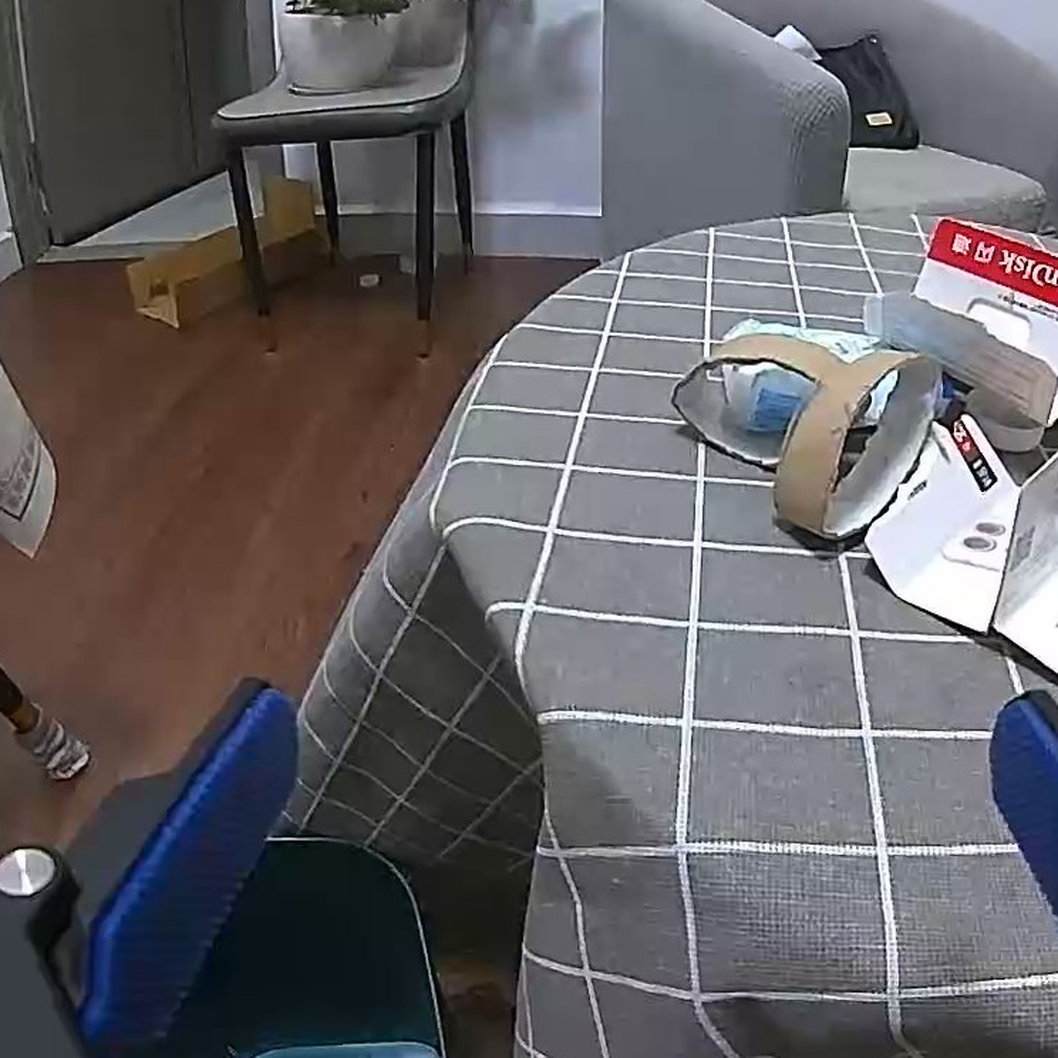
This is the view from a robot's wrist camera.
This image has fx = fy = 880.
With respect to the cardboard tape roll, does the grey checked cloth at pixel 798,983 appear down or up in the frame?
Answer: Down.
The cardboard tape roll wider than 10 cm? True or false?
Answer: False.
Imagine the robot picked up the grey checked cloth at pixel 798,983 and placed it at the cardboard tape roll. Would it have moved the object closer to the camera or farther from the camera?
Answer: Farther.
